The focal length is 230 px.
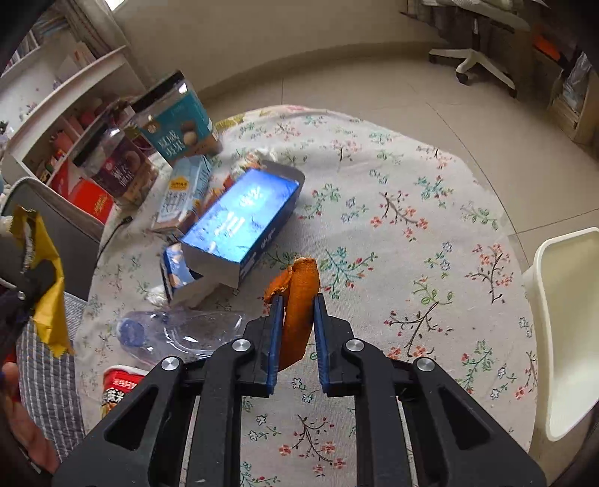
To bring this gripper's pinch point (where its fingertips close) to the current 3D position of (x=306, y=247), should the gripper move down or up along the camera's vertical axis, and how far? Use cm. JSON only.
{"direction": "up", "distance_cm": 3.4}

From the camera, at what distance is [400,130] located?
0.633m

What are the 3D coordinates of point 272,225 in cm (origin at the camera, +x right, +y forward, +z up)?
(-2.2, 18.9, 1.6)

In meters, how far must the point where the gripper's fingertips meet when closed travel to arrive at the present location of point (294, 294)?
0.022

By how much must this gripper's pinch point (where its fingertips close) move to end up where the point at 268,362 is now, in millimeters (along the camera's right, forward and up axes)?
(-12, -58, -3)

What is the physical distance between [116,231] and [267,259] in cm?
33.5

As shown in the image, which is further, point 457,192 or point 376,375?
point 457,192

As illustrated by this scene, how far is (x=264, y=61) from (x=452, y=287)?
61.07 inches

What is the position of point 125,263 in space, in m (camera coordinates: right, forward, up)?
(-0.275, 0.290, -0.029)

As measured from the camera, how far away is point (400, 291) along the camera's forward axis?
0.170m

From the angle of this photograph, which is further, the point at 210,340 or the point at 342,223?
the point at 342,223

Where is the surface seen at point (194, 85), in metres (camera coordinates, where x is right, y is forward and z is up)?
(-0.703, 1.152, 1.067)

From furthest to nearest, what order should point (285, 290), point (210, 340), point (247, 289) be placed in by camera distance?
point (247, 289) → point (210, 340) → point (285, 290)

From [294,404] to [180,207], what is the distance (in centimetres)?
24.8

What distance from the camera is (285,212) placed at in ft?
0.686

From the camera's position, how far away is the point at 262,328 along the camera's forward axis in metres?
0.088

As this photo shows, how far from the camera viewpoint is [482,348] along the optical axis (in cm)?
12.5

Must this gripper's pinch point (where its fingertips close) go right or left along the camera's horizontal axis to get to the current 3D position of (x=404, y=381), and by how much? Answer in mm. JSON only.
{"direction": "right", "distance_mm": 35}

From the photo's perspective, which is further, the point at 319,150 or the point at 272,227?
the point at 319,150

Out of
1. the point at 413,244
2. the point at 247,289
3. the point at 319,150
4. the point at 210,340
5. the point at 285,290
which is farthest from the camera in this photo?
the point at 319,150

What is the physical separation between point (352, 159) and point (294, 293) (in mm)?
191

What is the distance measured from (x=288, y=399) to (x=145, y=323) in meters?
0.161

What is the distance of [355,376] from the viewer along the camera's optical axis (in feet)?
0.219

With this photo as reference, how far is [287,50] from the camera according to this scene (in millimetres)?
1043

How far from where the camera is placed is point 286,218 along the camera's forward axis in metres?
0.227

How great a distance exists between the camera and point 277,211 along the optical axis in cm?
18.7

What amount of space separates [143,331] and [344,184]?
0.866ft
